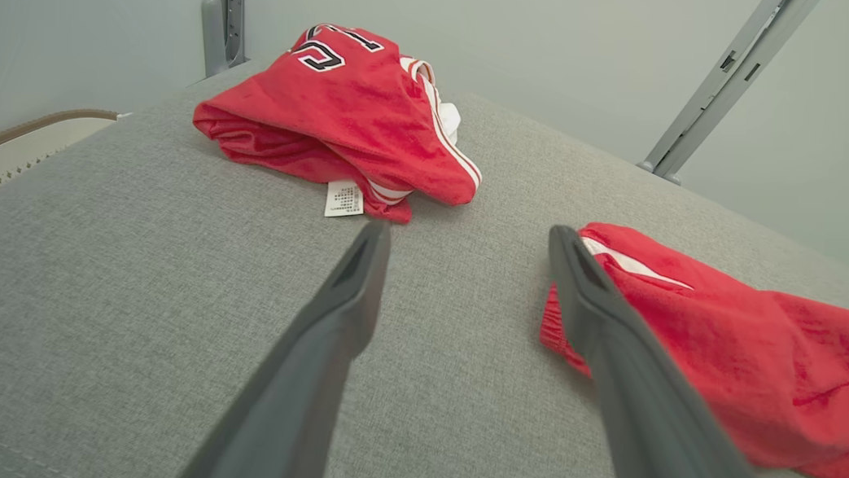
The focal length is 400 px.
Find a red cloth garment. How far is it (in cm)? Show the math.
Pixel: (329, 120)
Opposite edges: (251, 77), (473, 164)
Size in the image = √((473 − 251)² + (164 − 77)²) = 238 px
Real size ≈ 16.5 cm
Distance from the camera = focal length × real size / size in the image = 400 × 16.5 / 238 = 27.7 cm
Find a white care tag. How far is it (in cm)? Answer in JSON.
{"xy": [343, 205], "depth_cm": 27.2}
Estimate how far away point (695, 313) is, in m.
0.222
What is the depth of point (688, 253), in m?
0.373
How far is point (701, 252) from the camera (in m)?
0.382
